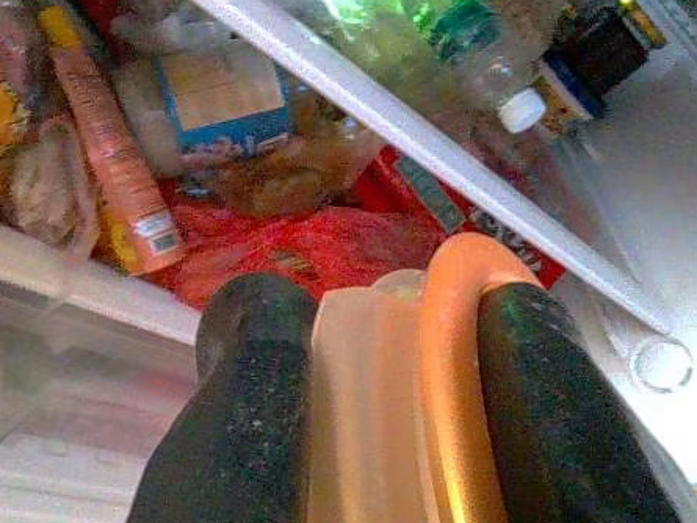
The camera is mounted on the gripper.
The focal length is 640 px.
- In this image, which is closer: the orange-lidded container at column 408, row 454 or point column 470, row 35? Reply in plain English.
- Of the orange-lidded container at column 408, row 454 and point column 470, row 35, nearest the camera position is the orange-lidded container at column 408, row 454.
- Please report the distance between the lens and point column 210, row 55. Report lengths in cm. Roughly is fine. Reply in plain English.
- The camera depth at point column 210, row 55 is 39cm.
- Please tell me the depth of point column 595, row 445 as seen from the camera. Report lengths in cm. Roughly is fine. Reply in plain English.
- The photo places point column 595, row 445 at a depth of 6cm.
